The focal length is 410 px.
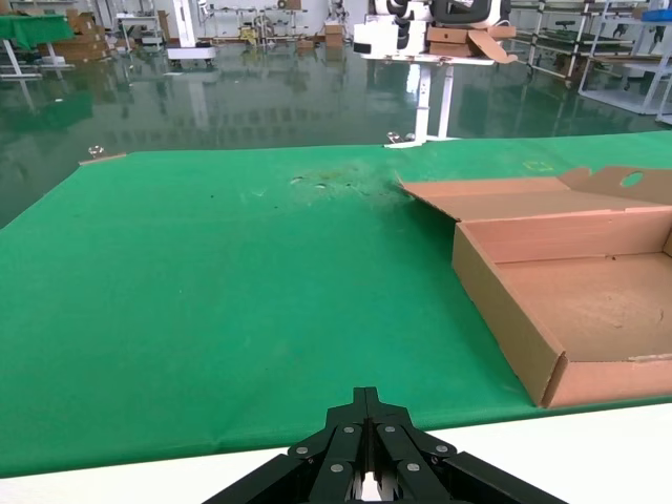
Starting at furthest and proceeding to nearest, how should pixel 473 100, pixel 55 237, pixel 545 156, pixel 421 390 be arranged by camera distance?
pixel 473 100, pixel 545 156, pixel 55 237, pixel 421 390

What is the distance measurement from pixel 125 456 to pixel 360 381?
0.512 ft

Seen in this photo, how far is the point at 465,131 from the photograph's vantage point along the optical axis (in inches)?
110.04

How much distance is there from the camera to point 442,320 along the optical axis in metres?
0.351

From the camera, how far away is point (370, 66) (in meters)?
4.374

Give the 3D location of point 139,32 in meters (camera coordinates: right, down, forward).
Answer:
(-2.227, -2.502, 4.679)

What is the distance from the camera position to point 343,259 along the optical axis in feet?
1.402

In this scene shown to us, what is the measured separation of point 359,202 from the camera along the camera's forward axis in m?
0.543

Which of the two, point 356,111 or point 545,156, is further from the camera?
point 356,111

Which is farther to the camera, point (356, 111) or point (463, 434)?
point (356, 111)

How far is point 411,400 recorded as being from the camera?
0.922ft

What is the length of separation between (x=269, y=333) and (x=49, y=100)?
13.121 ft

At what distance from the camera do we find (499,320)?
32.4 centimetres

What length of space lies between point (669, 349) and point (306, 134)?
100.53 inches

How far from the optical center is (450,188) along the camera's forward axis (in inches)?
21.49

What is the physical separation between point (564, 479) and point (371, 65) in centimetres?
470.6

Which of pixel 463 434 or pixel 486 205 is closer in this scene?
pixel 463 434

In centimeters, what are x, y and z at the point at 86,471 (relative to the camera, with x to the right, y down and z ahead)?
(-14.1, 12.7, 23.3)

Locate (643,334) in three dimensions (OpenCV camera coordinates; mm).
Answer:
(253, 69, 333)

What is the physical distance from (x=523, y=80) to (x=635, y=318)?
4.608 m

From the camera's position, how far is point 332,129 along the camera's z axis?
2772 mm

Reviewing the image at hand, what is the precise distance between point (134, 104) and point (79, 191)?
3.131 meters

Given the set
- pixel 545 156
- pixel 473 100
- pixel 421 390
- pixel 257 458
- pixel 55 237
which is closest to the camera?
pixel 257 458
